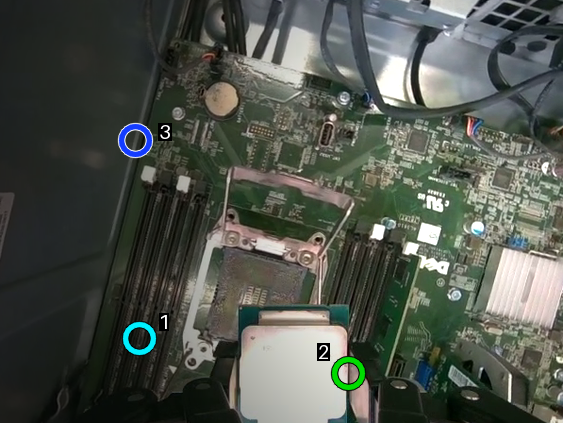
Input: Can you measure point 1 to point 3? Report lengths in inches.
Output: 4.8 in
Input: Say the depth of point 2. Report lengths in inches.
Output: 5.7 in
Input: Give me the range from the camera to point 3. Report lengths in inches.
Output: 8.6 in
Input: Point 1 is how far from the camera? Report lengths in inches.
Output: 9.1 in
